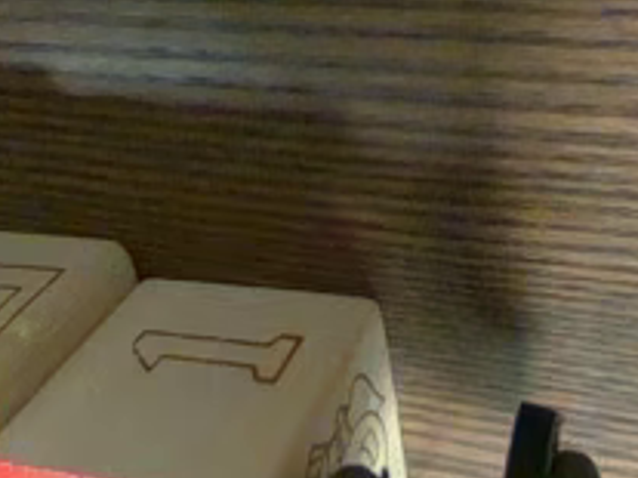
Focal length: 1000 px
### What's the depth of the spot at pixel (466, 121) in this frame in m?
around 0.094 metres

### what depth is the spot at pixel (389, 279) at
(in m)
around 0.107 metres

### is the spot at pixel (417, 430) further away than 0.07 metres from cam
yes

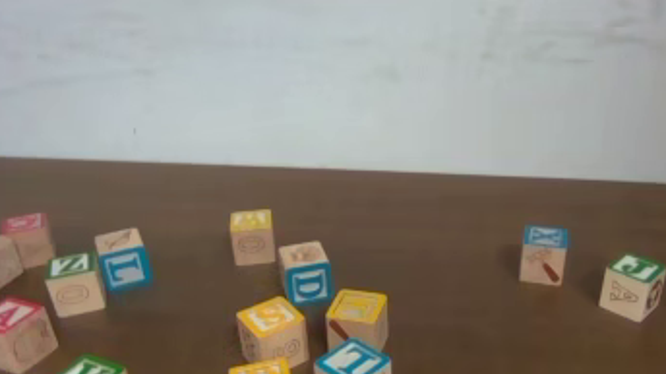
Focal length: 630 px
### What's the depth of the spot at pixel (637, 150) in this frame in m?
around 0.574 metres

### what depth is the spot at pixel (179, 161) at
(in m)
around 0.684 metres

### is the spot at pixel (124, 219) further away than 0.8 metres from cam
no

